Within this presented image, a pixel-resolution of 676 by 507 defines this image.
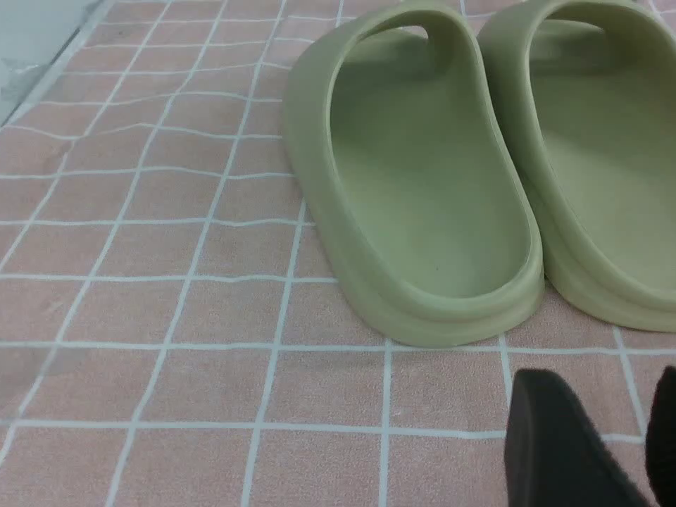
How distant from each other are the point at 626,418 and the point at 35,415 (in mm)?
233

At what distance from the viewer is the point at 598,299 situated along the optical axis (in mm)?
261

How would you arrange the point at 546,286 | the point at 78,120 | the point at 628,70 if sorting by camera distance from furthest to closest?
the point at 78,120 > the point at 628,70 > the point at 546,286

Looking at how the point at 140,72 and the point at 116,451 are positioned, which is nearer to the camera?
the point at 116,451

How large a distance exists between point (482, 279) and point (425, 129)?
0.371ft

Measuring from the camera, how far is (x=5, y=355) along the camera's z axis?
0.28m

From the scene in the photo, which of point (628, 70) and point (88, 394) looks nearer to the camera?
point (88, 394)

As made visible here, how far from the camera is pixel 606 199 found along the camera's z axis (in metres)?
0.30

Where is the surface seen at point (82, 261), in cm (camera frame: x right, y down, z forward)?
(-12.8, 0.4, 32.5)

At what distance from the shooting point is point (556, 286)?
279 mm

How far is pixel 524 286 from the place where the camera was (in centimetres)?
25.5

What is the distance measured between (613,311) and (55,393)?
23.3 centimetres

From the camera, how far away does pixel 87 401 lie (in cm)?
26.4

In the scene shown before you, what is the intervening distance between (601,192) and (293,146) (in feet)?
0.53

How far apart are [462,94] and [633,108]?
8.8 cm

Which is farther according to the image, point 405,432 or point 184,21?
point 184,21

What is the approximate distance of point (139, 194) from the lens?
0.36 m

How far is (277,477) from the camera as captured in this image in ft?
0.77

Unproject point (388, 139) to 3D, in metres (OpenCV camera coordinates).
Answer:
(0.028, -0.064, 0.354)

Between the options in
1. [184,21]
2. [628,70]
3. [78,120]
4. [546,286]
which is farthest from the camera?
[184,21]

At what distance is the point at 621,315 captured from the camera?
0.26 meters

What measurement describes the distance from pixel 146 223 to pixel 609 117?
25.0 centimetres

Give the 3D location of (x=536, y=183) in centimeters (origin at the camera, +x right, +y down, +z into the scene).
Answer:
(9.1, -3.2, 29.1)
